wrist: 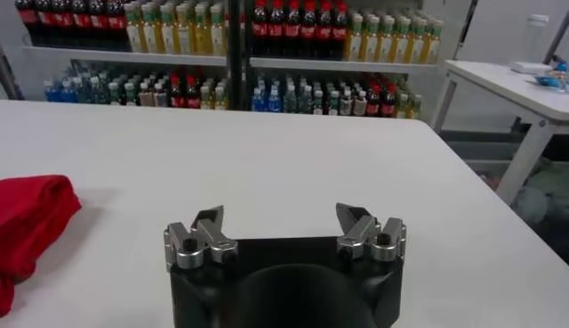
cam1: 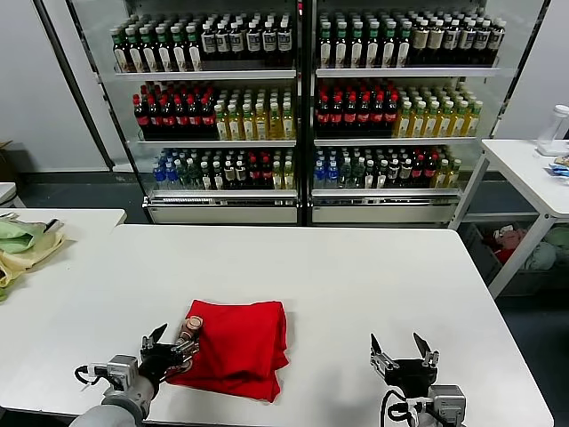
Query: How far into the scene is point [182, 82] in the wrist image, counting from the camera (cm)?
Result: ~142.0 cm
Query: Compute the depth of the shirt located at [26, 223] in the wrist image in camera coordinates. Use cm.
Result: ~30.9 cm
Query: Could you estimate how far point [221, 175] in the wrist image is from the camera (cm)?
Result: ~44.7 cm
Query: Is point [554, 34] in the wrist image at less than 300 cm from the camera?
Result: Yes
